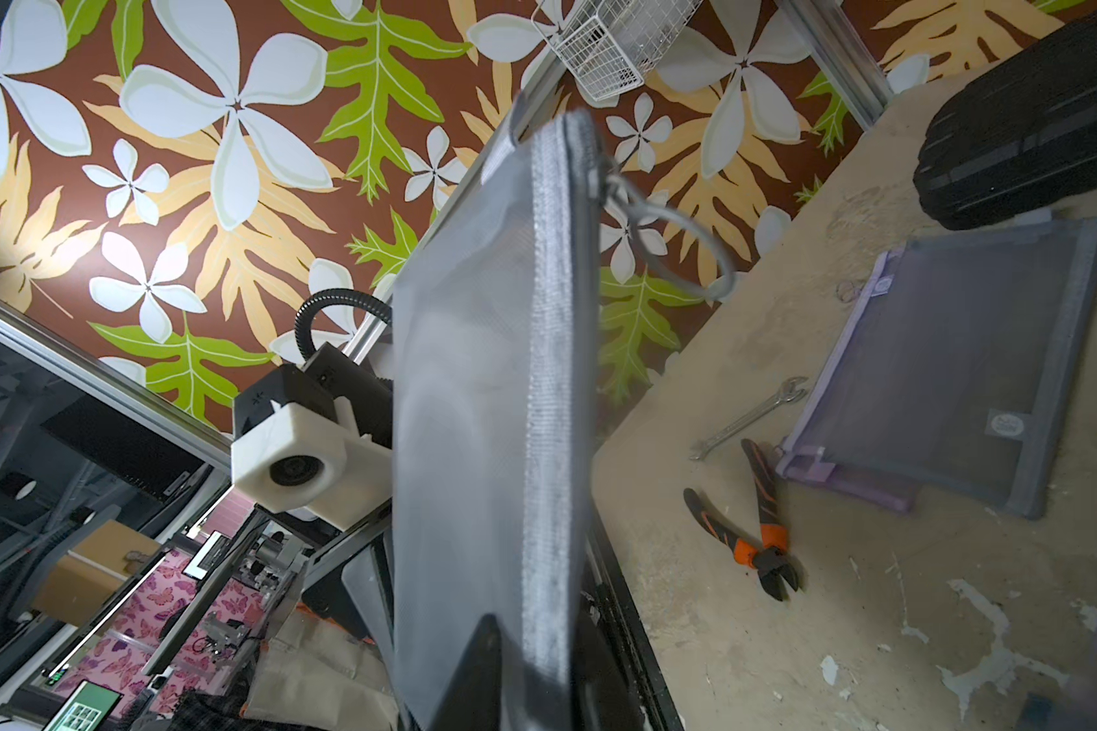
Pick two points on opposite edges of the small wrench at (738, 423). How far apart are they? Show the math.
Real size ≈ 13.8 cm
Opposite edges: (691, 452), (798, 387)
Size in the image = √((798 − 691)² + (452 − 387)²) = 125 px
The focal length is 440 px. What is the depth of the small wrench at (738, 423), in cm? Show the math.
Distance from the camera = focal length × real size / size in the image = 440 × 13.8 / 125 = 48.6 cm
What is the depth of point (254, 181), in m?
0.59
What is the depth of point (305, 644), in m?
0.73
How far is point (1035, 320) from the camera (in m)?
0.32
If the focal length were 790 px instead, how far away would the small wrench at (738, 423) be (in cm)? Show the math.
Distance from the camera = focal length × real size / size in the image = 790 × 13.8 / 125 = 87.2 cm
